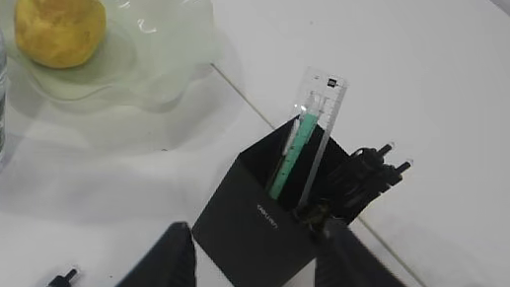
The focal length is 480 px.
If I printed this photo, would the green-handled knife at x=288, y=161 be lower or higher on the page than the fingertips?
Higher

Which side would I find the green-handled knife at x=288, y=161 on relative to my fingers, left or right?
Right

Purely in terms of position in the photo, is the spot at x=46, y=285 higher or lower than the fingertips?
Lower

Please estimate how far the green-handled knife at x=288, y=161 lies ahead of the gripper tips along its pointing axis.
19.6 cm

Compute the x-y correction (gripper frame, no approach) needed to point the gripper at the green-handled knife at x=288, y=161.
Right 2.7 cm / down 8.3 cm

